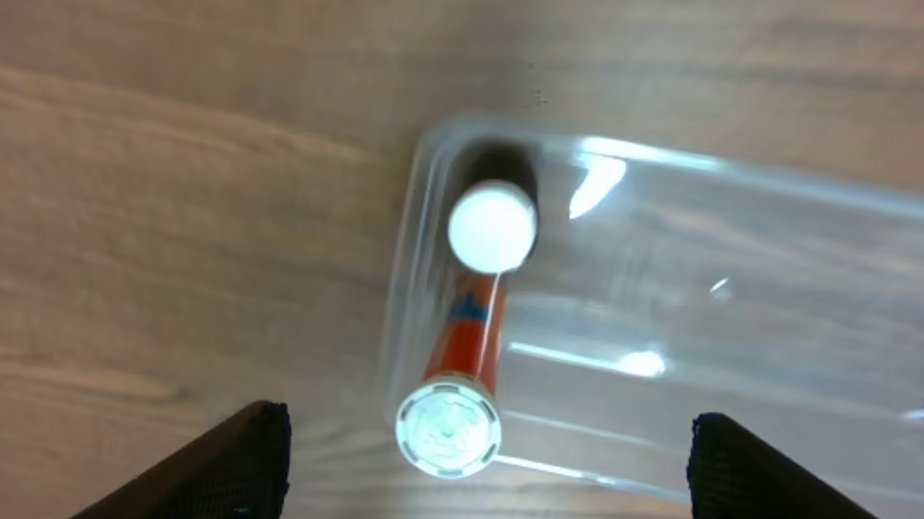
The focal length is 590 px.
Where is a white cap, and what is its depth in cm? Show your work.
Position in the image: (494, 210)
Opposite edges: (493, 181), (493, 273)
Size in pixels = 273 − 181 = 92 px
Real size ≈ 3.2 cm
Distance = focal length × real size ÷ size in pixels = 590 × 3.2 ÷ 92 = 20.5 cm
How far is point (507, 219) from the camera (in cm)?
19.7
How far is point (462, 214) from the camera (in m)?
0.200
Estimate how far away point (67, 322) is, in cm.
33.7
